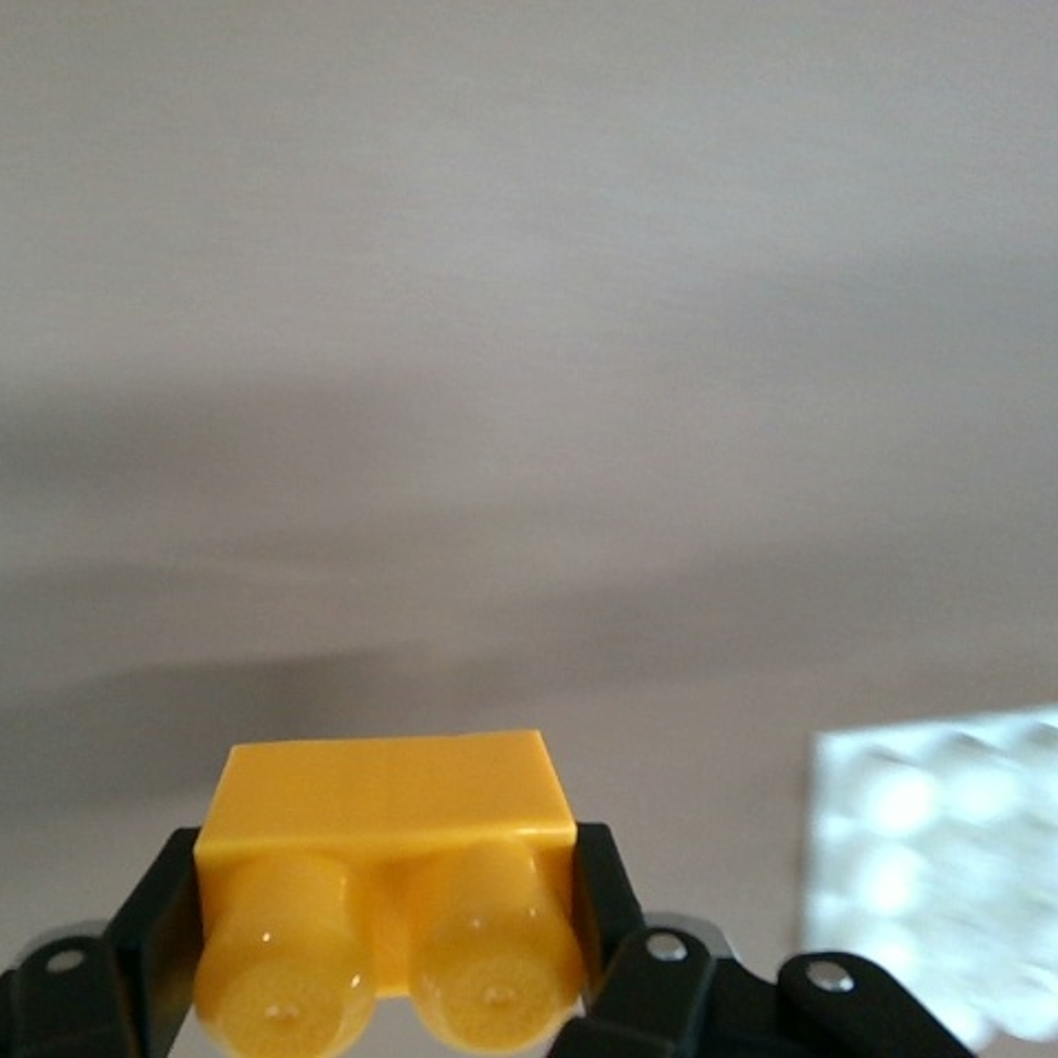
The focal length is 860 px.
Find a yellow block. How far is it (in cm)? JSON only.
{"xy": [369, 869], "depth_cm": 13.6}
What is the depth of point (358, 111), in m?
0.228
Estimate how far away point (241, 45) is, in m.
0.220
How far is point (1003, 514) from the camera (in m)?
0.283
